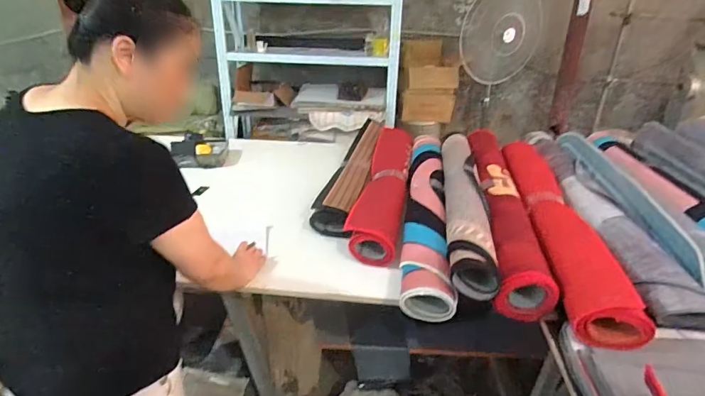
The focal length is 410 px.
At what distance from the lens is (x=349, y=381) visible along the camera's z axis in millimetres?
1628

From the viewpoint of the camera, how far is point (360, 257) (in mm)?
1128

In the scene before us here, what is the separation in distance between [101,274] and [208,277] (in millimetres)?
186

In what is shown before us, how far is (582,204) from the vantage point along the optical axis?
1438 mm

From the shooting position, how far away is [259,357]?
1274 millimetres

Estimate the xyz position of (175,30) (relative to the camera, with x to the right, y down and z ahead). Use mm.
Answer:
(-291, -276, 684)

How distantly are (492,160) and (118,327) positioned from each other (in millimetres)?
1481

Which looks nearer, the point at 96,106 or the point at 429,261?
the point at 96,106

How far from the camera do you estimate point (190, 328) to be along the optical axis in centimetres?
143.0

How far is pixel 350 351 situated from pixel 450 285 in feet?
2.713

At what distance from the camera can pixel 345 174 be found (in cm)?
152.5

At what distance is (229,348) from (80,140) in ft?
3.592

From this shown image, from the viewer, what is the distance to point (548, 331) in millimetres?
944

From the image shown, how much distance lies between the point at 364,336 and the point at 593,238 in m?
0.928

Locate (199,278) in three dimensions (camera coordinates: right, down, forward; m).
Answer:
(-0.287, 0.151, 0.778)

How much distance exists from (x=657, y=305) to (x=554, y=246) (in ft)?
0.844

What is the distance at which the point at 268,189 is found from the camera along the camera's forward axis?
1707 millimetres

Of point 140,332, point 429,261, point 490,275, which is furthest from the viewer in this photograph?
point 429,261

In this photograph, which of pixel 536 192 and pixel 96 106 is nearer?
pixel 96 106

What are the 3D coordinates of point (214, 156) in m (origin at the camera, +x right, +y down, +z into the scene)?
(-0.597, -0.181, 1.801)

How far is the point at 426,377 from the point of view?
1.662 m

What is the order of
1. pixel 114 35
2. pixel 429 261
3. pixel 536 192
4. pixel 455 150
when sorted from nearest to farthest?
1. pixel 114 35
2. pixel 429 261
3. pixel 536 192
4. pixel 455 150

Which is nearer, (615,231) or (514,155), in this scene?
(615,231)
